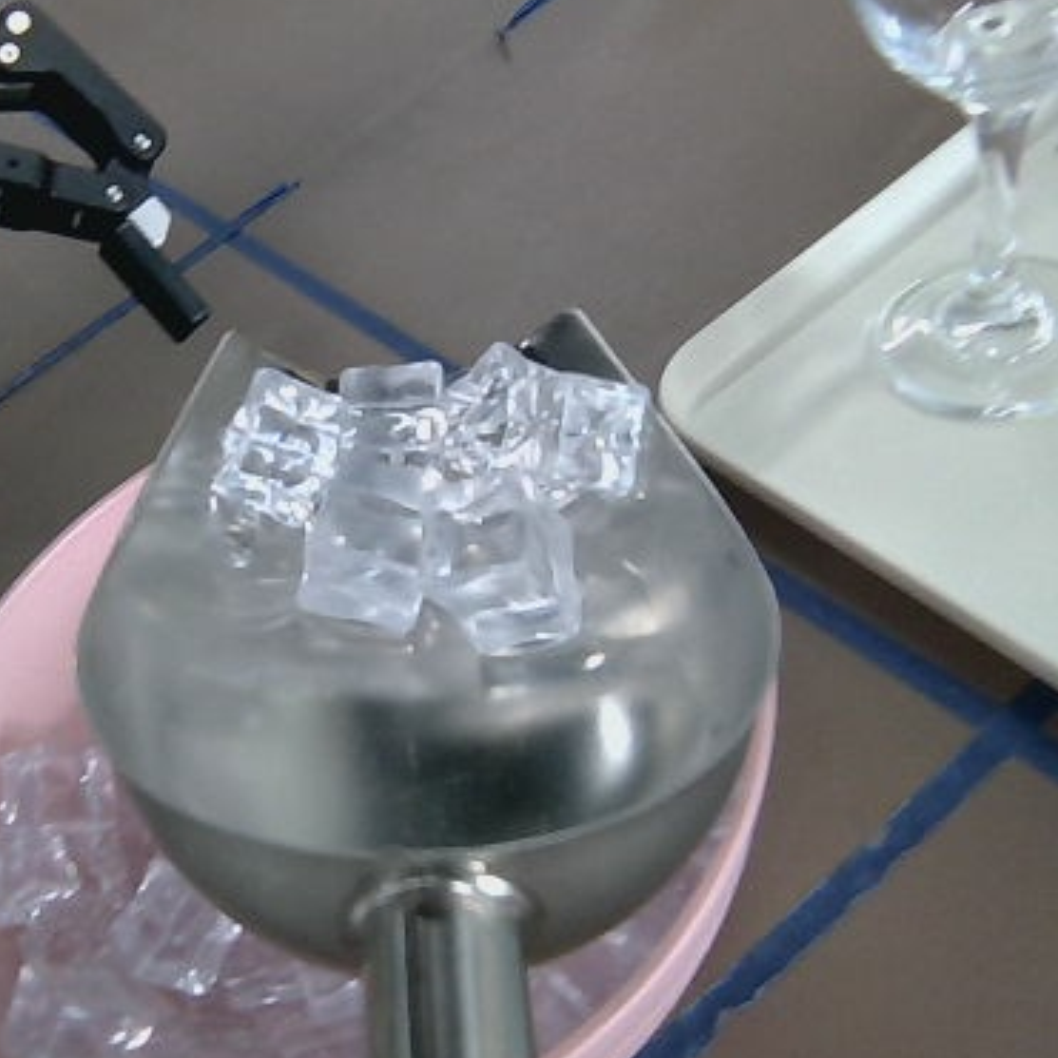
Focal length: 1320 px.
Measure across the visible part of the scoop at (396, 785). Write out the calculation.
True size ≈ 8.3 cm
Edges: (80, 660), (657, 889)
Apparent size = sqrt((657 - 80)^2 + (889 - 660)^2) = 621 px
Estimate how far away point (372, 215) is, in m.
0.579
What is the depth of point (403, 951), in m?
0.145
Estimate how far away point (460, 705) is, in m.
0.166
